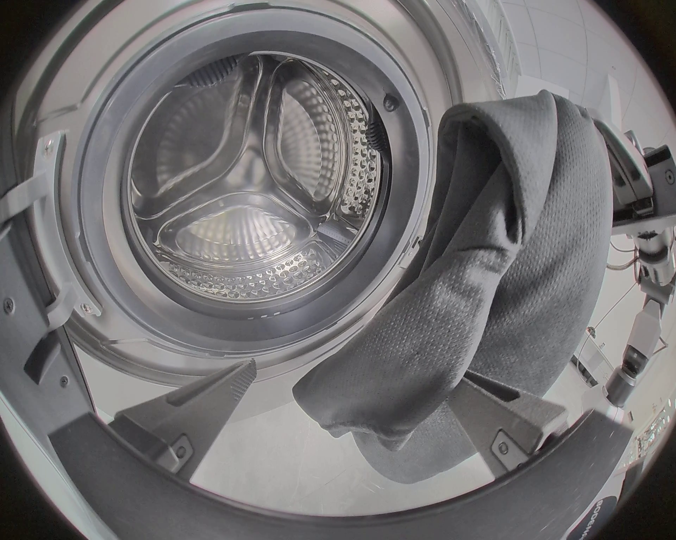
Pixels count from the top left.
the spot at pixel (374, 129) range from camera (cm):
17.4
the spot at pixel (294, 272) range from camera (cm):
47.5
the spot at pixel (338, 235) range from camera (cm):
43.0
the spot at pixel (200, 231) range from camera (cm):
34.5
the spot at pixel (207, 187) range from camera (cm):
29.9
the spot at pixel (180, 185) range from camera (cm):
26.9
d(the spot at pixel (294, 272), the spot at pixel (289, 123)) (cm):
35.3
